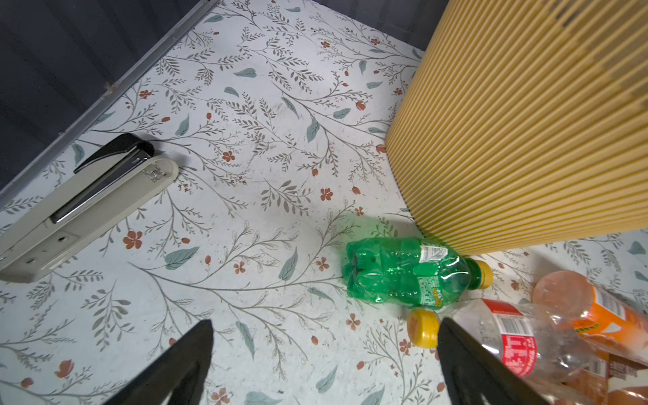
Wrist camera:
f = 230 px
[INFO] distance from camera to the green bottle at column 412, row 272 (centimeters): 23
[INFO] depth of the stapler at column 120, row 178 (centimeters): 23
